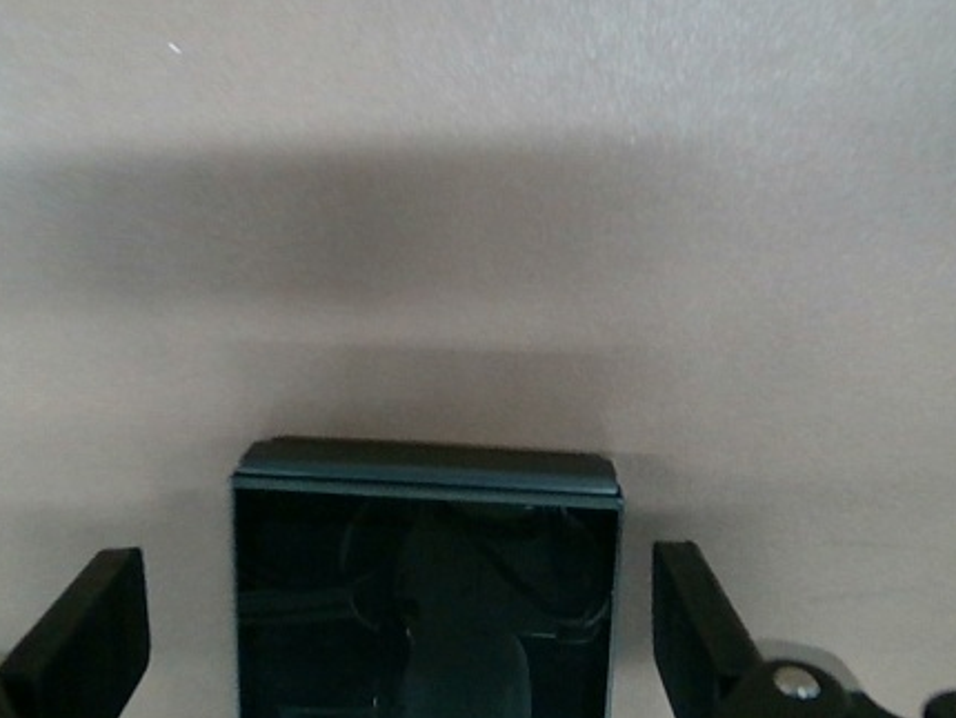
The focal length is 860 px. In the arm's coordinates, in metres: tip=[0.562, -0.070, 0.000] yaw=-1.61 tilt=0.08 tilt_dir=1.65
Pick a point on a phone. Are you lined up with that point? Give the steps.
Phone: at (425, 645)
Going straight down, the gripper lands at: (400, 561)
Gap right in the image: about 0.006 m
Gap up in the image: about -0.013 m
Image right, in the arm's axes = (cos(yaw), sin(yaw)) = (cos(-1.61), sin(-1.61)) = (-0.039, -0.999)
Image up, in the arm's axes = (-sin(yaw), cos(yaw)) = (0.999, -0.039)
Move = gap right * image right + gap up * image up = 0.006 * (-0.039, -0.999) + (-0.013) * (0.999, -0.039) = (-0.013, -0.005) m
Target = tip + move = (0.562, -0.070) + (-0.013, -0.005) = (0.549, -0.075) m
Distance to move = sqrt((-0.013)^2 + (-0.005)^2) = 0.014 m
Lined up (within 0.02 m)? 0.014 < 0.02, so yes
